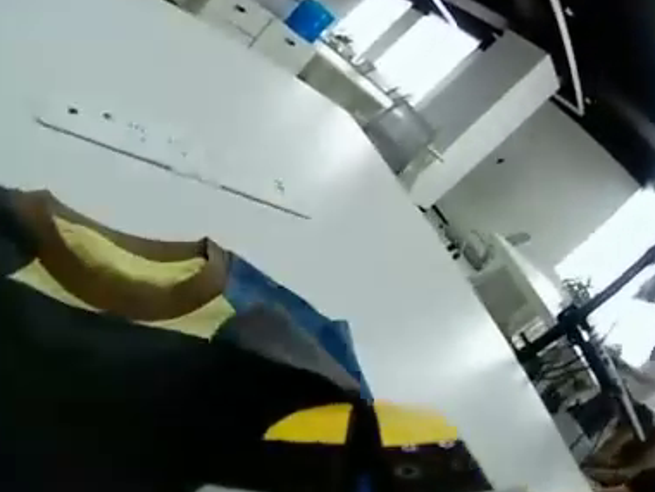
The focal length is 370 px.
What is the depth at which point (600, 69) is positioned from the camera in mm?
2737

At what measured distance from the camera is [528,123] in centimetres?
435.6

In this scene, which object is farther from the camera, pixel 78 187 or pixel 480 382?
pixel 480 382

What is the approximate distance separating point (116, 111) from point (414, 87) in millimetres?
5572

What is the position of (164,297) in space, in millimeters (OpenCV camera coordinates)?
(-92, 28, 188)

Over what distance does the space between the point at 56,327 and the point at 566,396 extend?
2449 mm

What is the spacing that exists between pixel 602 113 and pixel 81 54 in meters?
5.03

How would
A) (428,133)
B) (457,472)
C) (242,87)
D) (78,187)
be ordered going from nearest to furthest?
(457,472) → (78,187) → (242,87) → (428,133)

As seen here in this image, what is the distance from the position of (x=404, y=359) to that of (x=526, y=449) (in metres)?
0.25

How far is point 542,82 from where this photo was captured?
11.511 feet

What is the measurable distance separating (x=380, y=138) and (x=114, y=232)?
266.3 centimetres

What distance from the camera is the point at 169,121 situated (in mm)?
323

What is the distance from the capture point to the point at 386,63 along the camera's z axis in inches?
216.51

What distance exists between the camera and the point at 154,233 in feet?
0.73

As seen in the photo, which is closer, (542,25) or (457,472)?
(457,472)

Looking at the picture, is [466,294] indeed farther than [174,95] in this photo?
Yes

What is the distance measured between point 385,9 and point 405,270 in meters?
6.75

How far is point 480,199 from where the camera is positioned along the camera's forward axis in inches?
182.67

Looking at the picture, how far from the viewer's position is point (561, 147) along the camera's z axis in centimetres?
403.5

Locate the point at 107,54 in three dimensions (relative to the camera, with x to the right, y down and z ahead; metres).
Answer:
(-0.256, -0.216, 0.317)

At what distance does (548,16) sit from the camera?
2733 mm

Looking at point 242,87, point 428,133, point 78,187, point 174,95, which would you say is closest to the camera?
point 78,187

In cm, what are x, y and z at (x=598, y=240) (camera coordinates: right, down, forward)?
(333.6, -7.8, 358.2)
